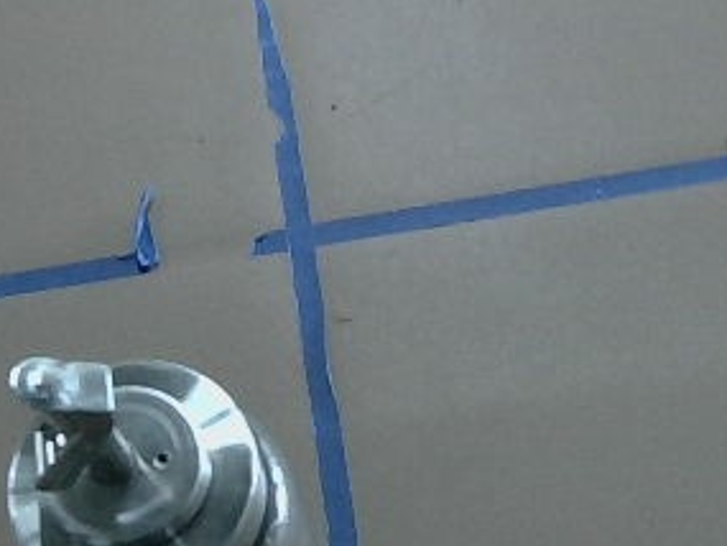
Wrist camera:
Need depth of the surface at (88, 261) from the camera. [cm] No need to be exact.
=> 45 cm
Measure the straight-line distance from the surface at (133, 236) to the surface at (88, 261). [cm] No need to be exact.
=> 2 cm
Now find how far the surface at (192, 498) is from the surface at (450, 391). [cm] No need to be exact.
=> 20 cm
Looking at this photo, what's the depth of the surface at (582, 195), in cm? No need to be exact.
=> 45 cm
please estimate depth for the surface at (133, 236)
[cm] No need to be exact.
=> 45 cm
